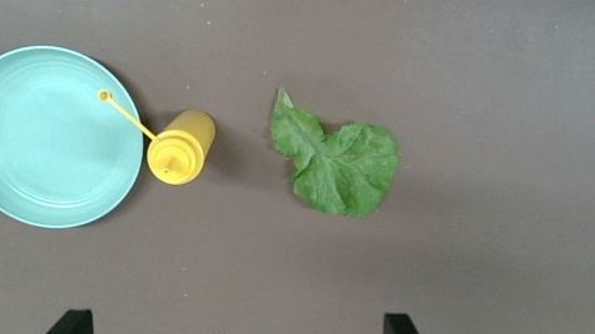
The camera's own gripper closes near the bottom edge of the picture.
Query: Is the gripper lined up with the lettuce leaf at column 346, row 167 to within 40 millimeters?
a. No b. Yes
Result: a. No
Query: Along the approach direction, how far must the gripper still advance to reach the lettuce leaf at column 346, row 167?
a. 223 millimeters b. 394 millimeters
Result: b. 394 millimeters
